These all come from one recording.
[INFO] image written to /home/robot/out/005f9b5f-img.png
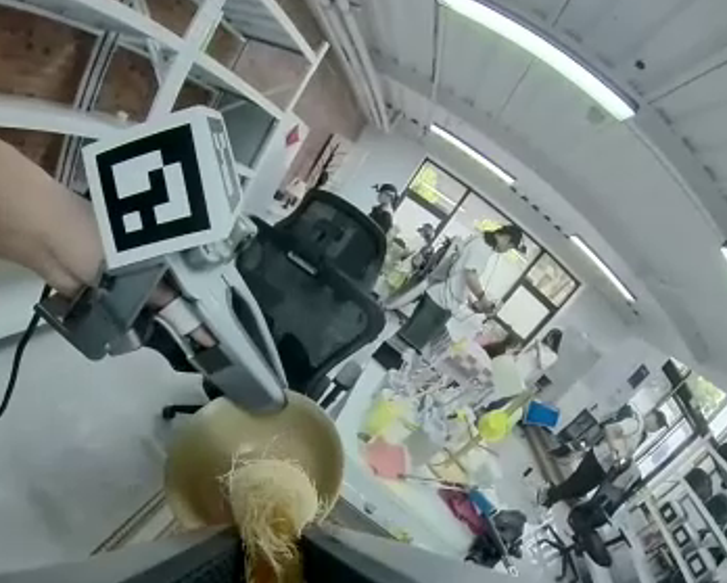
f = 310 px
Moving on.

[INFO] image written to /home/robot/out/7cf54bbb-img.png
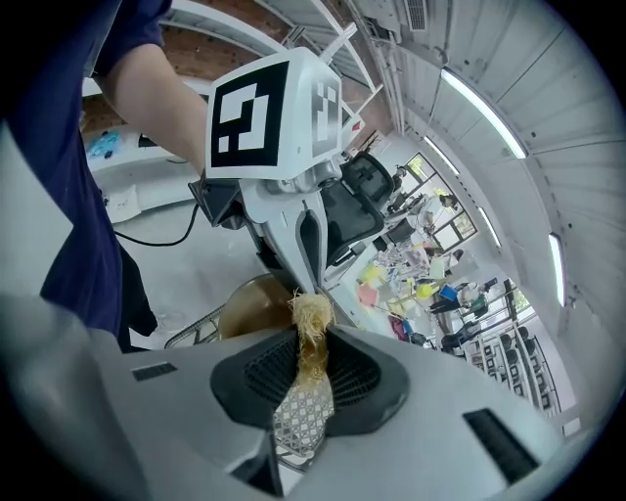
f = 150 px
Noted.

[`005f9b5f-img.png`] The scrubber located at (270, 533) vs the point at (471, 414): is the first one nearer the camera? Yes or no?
yes
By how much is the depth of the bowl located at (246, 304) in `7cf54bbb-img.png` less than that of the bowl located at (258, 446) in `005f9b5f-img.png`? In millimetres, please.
41 mm
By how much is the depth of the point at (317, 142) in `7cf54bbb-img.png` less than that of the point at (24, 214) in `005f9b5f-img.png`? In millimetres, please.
30 mm
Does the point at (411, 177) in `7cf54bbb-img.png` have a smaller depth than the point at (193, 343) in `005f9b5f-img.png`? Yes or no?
no
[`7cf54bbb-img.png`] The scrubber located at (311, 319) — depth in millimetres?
~77 mm
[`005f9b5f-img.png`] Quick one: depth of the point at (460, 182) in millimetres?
~5100 mm
